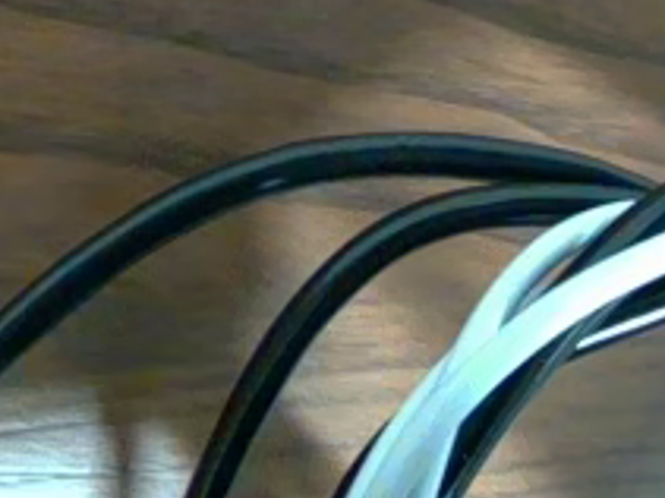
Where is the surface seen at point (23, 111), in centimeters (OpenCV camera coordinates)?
(-3.2, -1.4, 10.8)

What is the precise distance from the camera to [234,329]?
0.122 metres

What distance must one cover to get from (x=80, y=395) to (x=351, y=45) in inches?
2.03

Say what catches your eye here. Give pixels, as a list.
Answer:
- white cable [423,414]

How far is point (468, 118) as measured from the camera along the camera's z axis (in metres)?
0.132

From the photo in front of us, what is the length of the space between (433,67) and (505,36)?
0.037 feet

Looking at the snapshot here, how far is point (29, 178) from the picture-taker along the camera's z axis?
0.359ft

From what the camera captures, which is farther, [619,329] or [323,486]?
[323,486]

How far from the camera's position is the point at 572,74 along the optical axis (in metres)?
0.137

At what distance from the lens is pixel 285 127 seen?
0.121 m

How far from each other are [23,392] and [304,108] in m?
0.046

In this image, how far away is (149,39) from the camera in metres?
0.113

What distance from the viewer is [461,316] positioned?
0.446ft

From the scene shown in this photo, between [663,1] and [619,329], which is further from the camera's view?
[663,1]

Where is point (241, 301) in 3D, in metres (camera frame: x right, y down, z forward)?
(-0.011, 0.006, 0.122)

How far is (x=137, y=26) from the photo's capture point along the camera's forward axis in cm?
11.2
